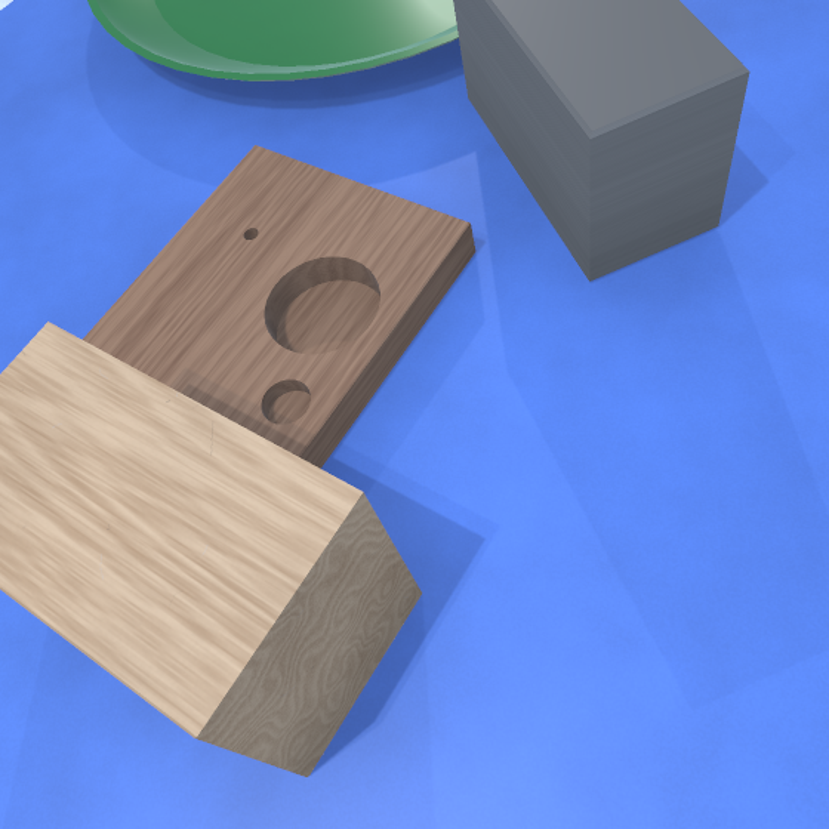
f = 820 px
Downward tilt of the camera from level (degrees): 59
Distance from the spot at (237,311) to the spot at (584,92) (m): 0.126
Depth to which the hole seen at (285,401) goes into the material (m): 0.007
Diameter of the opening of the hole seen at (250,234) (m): 0.005
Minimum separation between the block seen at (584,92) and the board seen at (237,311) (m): 0.027
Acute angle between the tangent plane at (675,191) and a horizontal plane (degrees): 90
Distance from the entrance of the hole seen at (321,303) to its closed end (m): 0.013
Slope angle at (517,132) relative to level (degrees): 90
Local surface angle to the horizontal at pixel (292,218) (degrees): 0
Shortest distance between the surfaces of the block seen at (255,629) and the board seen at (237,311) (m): 0.011
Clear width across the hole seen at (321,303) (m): 0.039
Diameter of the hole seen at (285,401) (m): 0.016
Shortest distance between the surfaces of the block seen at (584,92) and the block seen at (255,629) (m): 0.114
